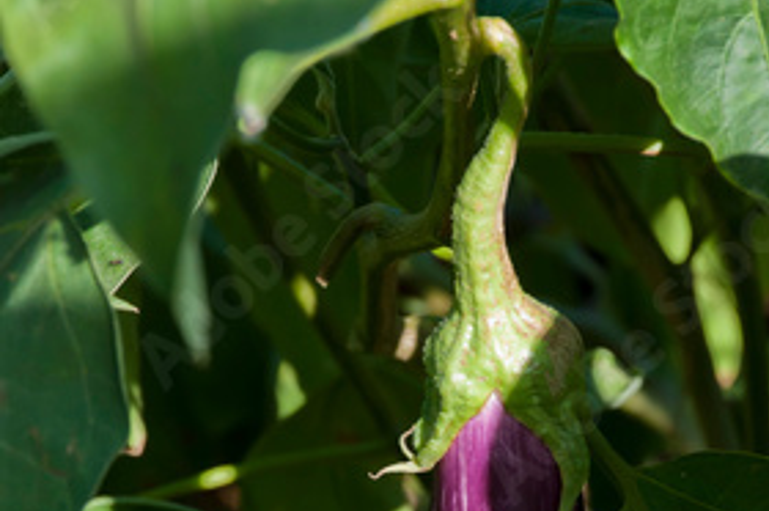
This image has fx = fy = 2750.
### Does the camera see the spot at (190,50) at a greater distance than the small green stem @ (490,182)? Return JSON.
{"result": false}

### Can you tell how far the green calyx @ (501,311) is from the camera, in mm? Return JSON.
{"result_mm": 682}

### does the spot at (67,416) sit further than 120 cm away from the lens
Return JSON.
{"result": false}

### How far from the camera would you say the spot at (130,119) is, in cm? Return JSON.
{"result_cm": 50.1}

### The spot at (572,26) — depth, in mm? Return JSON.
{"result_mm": 848}

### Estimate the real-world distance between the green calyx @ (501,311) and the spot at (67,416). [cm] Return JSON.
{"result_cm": 11.5}

